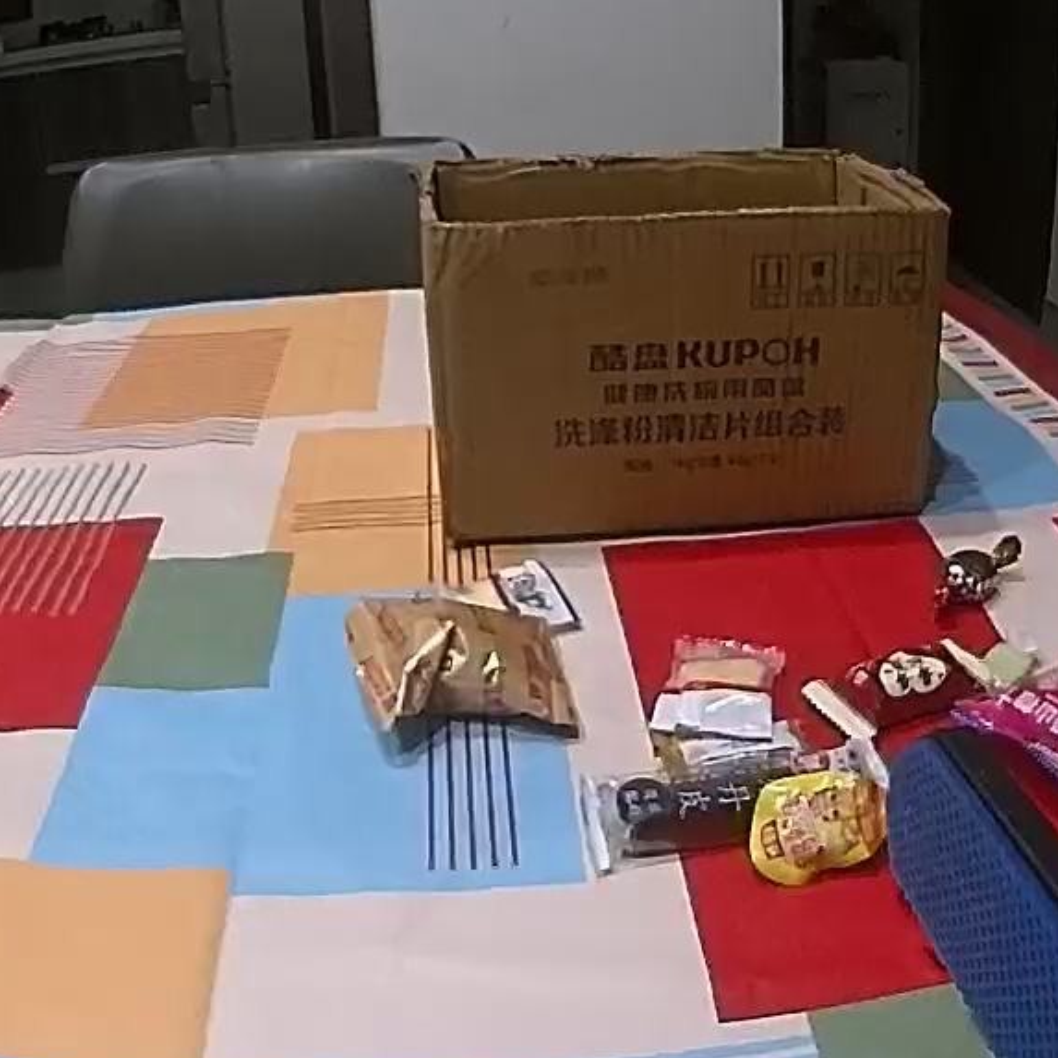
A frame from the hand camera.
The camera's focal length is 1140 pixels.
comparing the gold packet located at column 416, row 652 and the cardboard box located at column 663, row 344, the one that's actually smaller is the gold packet.
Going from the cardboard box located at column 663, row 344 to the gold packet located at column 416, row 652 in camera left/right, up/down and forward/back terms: 10.6 centimetres left, 11.5 centimetres down and 8.3 centimetres back.
